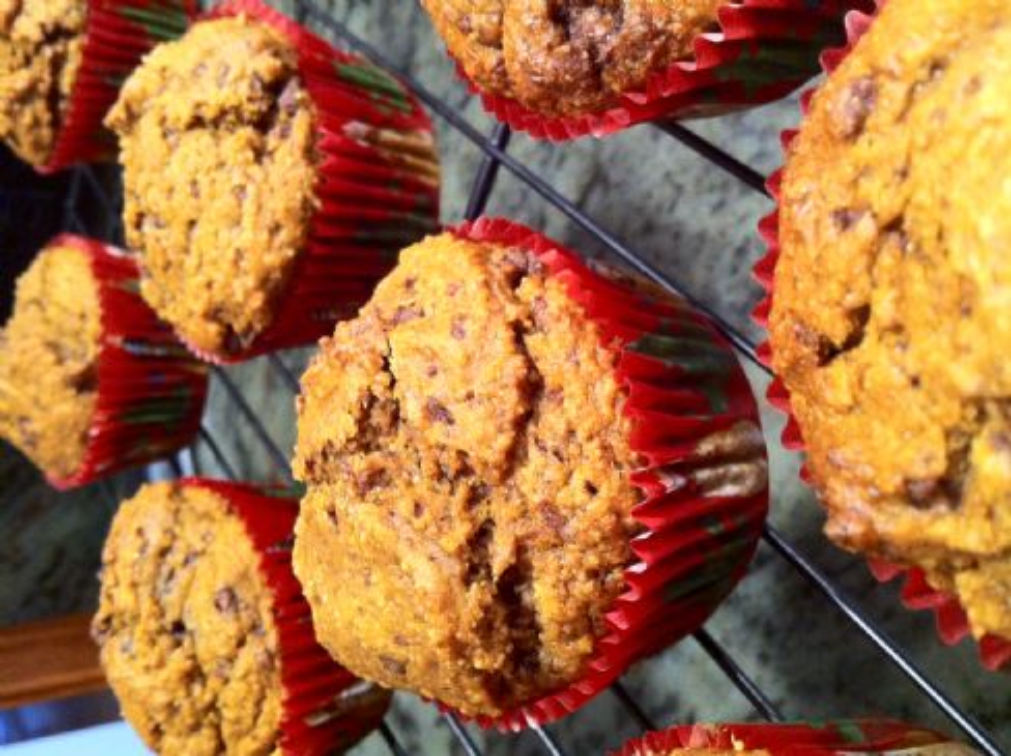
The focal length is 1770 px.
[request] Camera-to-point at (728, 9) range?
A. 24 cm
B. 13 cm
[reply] A. 24 cm
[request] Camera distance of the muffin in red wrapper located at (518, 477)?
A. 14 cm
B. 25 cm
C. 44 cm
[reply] B. 25 cm
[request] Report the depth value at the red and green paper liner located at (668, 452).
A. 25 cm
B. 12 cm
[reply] A. 25 cm
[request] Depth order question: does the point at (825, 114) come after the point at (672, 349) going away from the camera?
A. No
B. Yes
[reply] A. No
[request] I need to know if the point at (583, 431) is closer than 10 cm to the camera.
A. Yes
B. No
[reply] B. No
